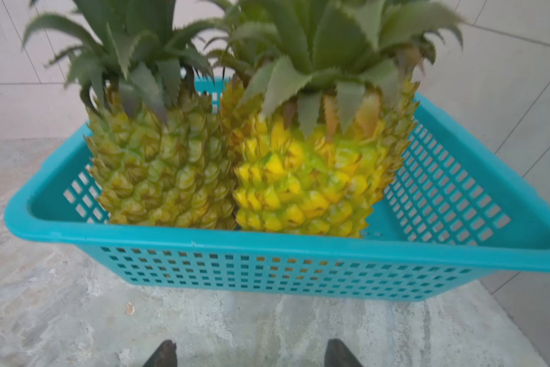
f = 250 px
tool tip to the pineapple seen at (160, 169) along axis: 8.8 cm.
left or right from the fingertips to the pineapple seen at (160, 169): Left.
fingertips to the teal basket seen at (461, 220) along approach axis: 12.6 cm.
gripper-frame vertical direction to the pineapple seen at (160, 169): Up.
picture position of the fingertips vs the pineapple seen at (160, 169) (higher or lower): Lower.
